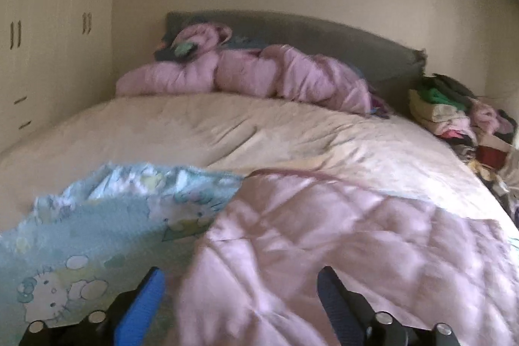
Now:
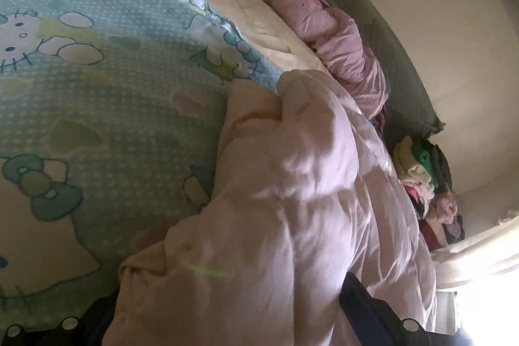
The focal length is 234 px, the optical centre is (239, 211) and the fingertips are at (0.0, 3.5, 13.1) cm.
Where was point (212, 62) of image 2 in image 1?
[178, 230]
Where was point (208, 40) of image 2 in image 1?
[166, 213]
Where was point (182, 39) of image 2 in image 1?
[147, 231]
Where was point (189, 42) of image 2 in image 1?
[153, 229]
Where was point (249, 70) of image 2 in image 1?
[212, 209]
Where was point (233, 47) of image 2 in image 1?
[187, 203]
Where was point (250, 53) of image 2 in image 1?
[203, 196]
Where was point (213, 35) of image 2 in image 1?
[166, 206]
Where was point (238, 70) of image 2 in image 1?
[201, 219]
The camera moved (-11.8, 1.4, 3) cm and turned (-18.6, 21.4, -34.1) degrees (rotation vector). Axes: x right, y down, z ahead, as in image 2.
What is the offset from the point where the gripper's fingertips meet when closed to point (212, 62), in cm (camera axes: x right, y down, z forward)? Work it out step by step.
Match in image 1: (178, 230)
Lens distortion: significant, but it mostly cancels in the depth
Without the rotation = (178, 230) rotated by (18.6, -21.4, 34.1) degrees = (92, 74)
Shift in x = 92 − 212 = -120 px
Pixels from centre = 92 − 239 = -147 px
Depth = (focal length × move right − pixels from centre × move ahead) / shift = (234 × (-11.8) − (-147) × 3) / (-120) = (-2761.2 − (-441)) / (-120) = -2320.2 / (-120) = 19.3 cm
Right of the camera ≈ -2.6 cm
Down from the camera ≈ -14.4 cm
Offset = (right, down, depth) − fingertips = (-2.6, -14.4, 19.3) − (0.0, 3.5, 13.1) = (-2.6, -17.9, 6.2) cm
Would closing now pinch that exact spot? no
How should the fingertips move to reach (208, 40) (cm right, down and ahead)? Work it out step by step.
Match in image 1: (166, 213)
Lens distortion: significant, but it mostly cancels in the depth
Without the rotation = (166, 213) rotated by (18.6, -21.4, 34.1) degrees = (87, 42)
Shift in x = 87 − 208 = -121 px
Pixels from centre = 87 − 239 = -152 px
Depth = (focal length × move right − pixels from centre × move ahead) / shift = (234 × (-11.8) − (-152) × 3) / (-121) = (-2761.2 − (-456)) / (-121) = -2305.2 / (-121) = 19.1 cm
Right of the camera ≈ -3.2 cm
Down from the camera ≈ -17.4 cm
Offset = (right, down, depth) − fingertips = (-3.2, -17.4, 19.1) − (0.0, 3.5, 13.1) = (-3.2, -20.9, 6.0) cm
Would closing now pinch that exact spot? no
